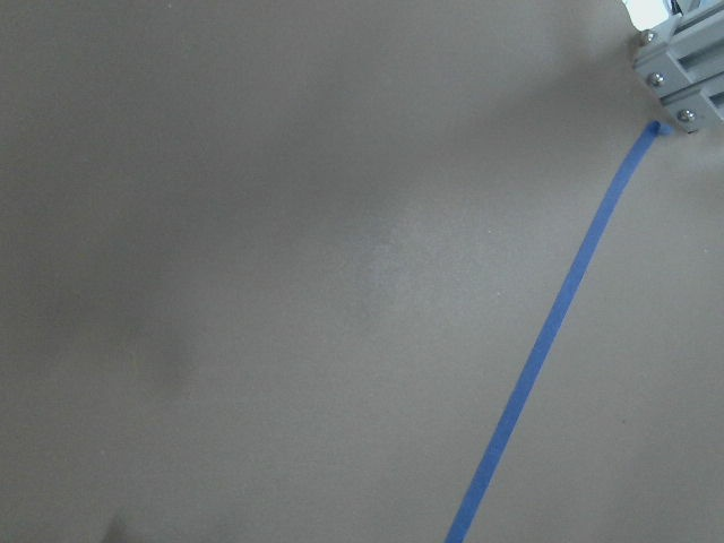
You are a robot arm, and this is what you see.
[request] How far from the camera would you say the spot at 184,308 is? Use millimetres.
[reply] Around 211 mm
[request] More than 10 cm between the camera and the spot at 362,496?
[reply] Yes
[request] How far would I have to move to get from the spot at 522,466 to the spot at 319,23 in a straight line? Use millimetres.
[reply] Around 241 mm
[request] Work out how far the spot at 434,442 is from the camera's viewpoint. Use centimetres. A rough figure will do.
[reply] Around 25 cm
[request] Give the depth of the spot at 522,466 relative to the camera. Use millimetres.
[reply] Around 271 mm
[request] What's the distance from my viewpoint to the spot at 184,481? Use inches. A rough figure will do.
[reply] Around 8 in
